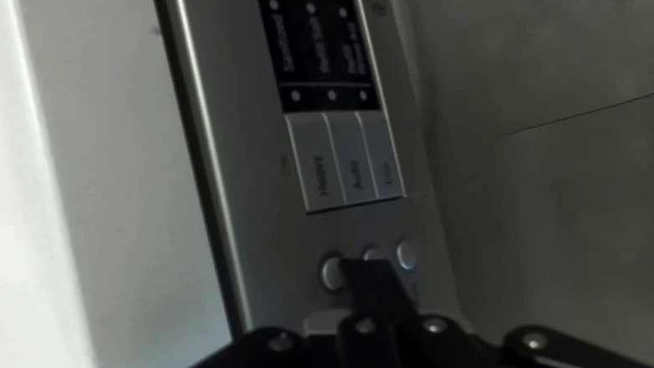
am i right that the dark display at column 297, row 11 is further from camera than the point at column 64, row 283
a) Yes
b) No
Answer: a
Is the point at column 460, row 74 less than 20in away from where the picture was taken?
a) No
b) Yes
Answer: a
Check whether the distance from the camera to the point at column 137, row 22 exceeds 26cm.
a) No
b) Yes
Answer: a
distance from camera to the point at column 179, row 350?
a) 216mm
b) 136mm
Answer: b
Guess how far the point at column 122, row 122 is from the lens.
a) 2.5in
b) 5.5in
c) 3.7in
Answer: b
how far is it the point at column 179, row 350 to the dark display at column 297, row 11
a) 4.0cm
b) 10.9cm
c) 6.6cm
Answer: b
